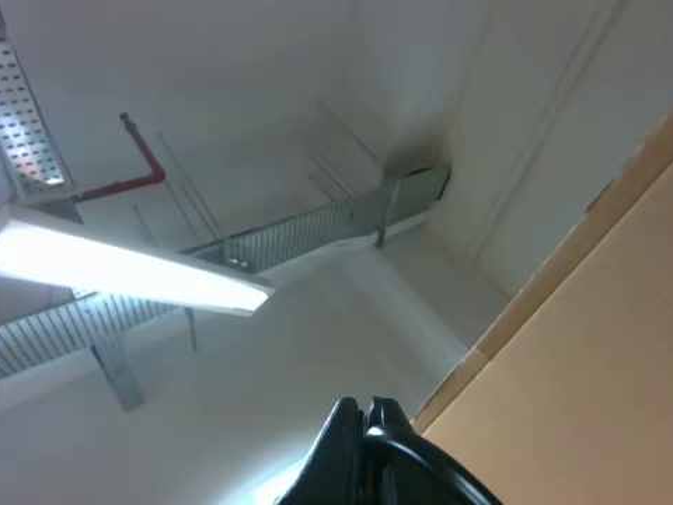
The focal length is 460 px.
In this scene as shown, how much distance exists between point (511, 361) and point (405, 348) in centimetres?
211.0

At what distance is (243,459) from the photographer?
2.238 meters

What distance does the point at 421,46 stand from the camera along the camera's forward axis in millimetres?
2047

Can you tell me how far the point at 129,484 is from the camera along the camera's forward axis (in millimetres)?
2087

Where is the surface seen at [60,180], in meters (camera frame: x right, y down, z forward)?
(-0.814, -0.215, 1.406)

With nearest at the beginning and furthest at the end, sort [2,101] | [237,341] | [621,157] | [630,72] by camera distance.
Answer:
[2,101]
[630,72]
[621,157]
[237,341]

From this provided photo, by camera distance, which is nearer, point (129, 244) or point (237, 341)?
point (129, 244)

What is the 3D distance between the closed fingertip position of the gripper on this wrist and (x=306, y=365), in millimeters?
2569

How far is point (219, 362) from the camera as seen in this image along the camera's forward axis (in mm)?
2512

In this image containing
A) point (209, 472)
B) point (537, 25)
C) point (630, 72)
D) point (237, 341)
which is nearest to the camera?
point (630, 72)

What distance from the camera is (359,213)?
2404 millimetres

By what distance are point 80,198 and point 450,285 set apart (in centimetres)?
190.6

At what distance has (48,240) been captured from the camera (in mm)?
1286

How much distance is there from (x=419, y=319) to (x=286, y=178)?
44.66 inches

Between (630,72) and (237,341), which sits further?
(237,341)

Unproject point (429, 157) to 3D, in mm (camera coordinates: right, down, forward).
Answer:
(547, -550, 2609)

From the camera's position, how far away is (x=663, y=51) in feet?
5.051

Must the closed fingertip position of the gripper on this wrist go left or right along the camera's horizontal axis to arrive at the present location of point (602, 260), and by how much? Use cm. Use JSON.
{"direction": "right", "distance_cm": 30.6}

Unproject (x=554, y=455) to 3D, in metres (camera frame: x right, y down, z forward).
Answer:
(0.321, 0.298, 0.641)

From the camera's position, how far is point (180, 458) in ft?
7.200

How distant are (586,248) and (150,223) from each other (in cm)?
223.1

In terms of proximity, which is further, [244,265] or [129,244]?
[244,265]

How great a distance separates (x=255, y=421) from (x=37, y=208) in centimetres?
147.4

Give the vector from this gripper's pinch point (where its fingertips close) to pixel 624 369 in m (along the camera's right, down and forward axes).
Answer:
(0.341, 0.107, 0.426)

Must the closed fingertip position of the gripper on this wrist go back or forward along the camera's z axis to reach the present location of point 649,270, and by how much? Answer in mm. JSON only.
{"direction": "forward", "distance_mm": 375}

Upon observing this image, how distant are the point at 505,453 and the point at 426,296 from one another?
6.130 feet

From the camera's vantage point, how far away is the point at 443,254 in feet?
9.149
